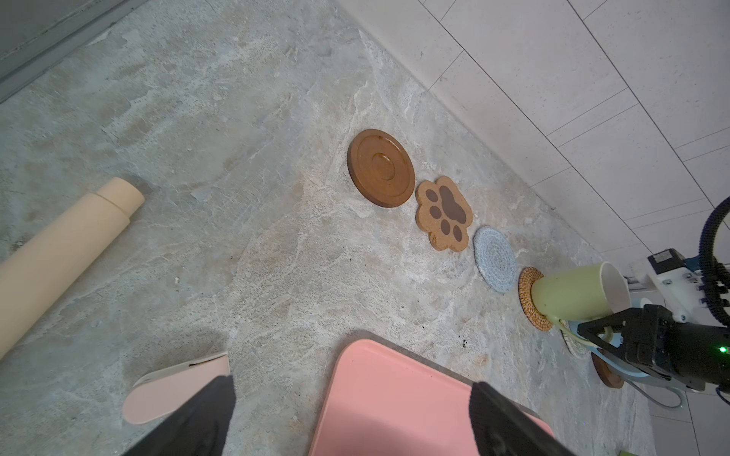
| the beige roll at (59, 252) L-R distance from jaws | left by 19.8 cm |
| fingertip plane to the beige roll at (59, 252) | 8.6 cm |
